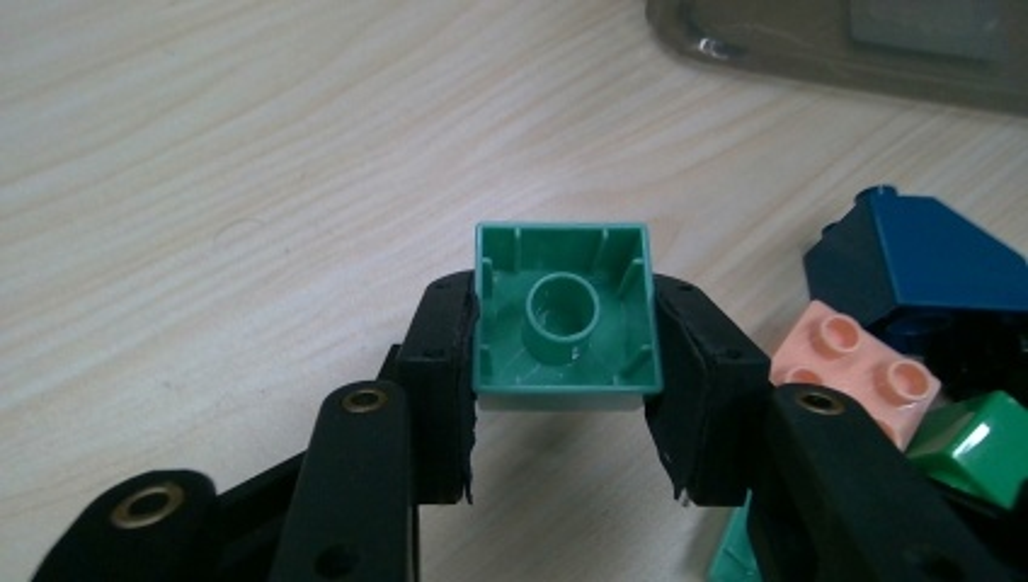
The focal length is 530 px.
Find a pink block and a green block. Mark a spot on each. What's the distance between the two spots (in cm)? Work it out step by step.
Pink block: pixel (830, 355), depth ~ 11.7 cm
Green block: pixel (568, 367), depth ~ 10.2 cm
Offset across the image ~ 6.0 cm
Depth offset = 11.7 - 10.2 = 1.5 cm
Straight-line distance = sqrt(offset across the image**2 + depth offset**2) = sqrt(6.0**2 + 1.5**2) = 6.2 cm
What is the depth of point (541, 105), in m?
0.178
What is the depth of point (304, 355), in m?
0.141
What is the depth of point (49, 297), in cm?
14.9
